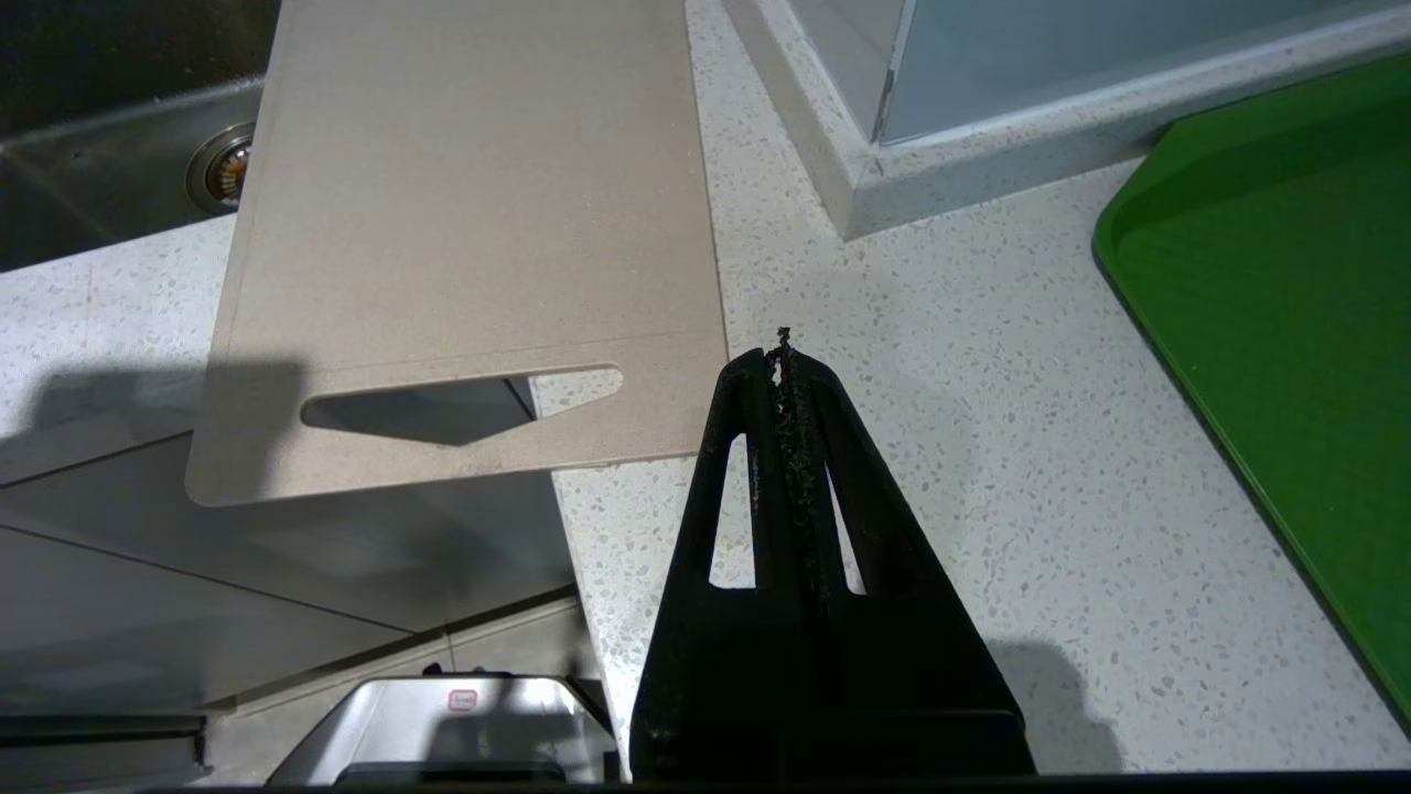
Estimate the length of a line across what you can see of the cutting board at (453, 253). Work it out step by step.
True span ~ 26.0 cm
Opposite edges: (230, 253), (714, 253)
Span in the image = 714 - 230 = 484 px
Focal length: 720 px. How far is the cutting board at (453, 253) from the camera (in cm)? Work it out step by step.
Depth = focal length * true span / span in the image = 720 * 26.0 / 484 = 38.7 cm
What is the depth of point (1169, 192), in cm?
37.1
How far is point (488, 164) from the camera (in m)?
0.400
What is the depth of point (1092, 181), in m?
0.391
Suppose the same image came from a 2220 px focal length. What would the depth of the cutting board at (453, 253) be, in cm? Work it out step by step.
Depth = focal length * true span / span in the image = 2220 * 26.0 / 484 = 119.3 cm
